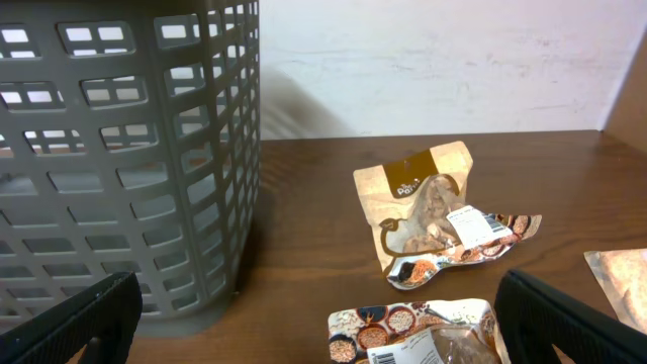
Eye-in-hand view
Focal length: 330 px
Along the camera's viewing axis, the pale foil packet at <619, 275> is 31.3 cm out.
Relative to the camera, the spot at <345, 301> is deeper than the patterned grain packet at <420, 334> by 7.1 cm.
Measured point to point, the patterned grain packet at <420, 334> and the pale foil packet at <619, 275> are 23.3 cm apart.
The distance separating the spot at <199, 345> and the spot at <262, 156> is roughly 34.8 cm.
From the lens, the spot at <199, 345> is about 26.6 cm away.
